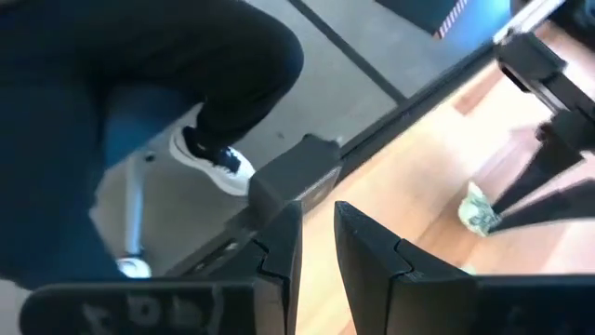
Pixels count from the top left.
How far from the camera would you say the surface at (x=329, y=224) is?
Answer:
about 0.202 m
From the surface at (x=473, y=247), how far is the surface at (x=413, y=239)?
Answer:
about 0.047 m
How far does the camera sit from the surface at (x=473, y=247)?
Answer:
about 0.215 m
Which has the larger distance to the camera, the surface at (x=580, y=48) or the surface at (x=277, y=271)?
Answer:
the surface at (x=580, y=48)
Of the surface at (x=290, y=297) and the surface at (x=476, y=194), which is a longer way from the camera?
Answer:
the surface at (x=476, y=194)
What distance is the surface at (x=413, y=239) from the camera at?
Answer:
about 0.209 m
